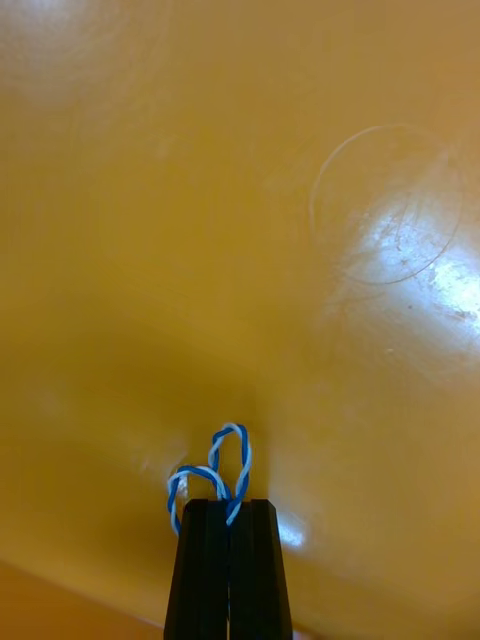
> distance camera the spot at (139, 160)
A rough figure will do.
I'd estimate 8 cm.
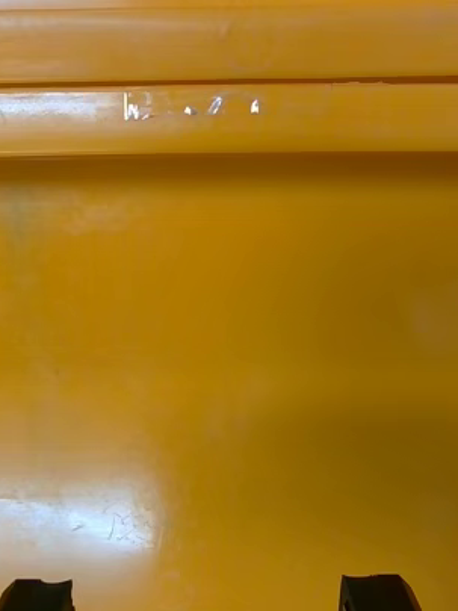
> distance camera the spot at (235, 570)
A rough figure will do.
I'd estimate 25 cm.
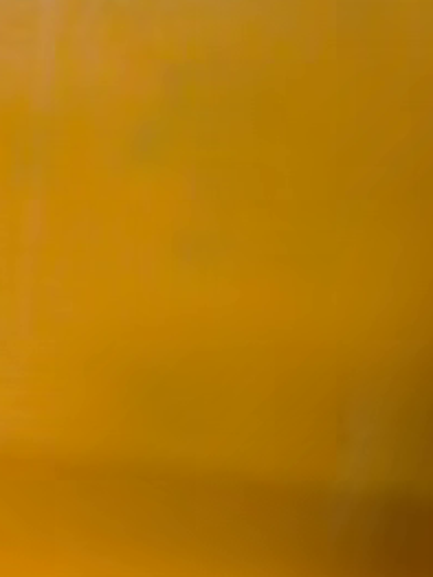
> distance camera the spot at (71, 571)
A rough figure will do.
I'd estimate 24 cm.
